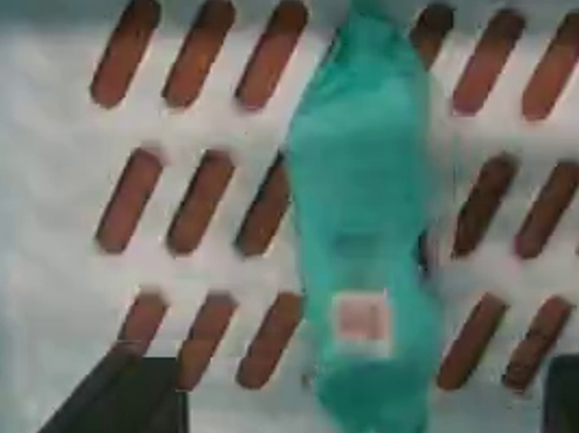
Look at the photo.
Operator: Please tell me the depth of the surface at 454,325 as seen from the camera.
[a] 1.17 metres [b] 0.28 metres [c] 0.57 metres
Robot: [b]
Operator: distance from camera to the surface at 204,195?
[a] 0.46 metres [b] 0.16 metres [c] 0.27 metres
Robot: [c]
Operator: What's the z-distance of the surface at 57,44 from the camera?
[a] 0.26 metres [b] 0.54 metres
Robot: [a]
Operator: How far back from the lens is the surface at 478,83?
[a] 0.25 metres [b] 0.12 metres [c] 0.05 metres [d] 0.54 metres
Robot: [a]
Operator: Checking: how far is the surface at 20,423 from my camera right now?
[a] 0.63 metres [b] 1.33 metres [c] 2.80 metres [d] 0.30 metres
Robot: [d]
